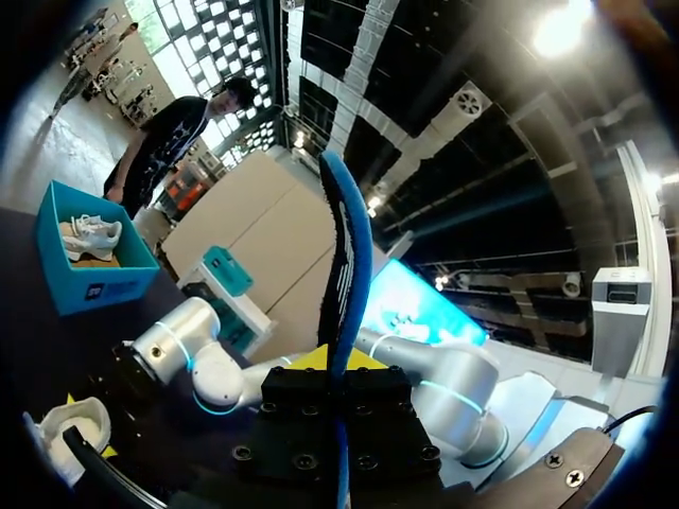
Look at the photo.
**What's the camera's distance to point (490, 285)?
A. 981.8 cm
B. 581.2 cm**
B

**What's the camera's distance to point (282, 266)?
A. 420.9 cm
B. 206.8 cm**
B

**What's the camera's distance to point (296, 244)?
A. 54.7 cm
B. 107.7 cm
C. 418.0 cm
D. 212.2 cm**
D

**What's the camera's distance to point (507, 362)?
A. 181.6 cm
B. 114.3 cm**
A

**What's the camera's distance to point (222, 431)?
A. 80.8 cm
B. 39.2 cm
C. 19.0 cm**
B

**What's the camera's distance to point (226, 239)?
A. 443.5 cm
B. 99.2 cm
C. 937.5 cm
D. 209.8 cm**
D

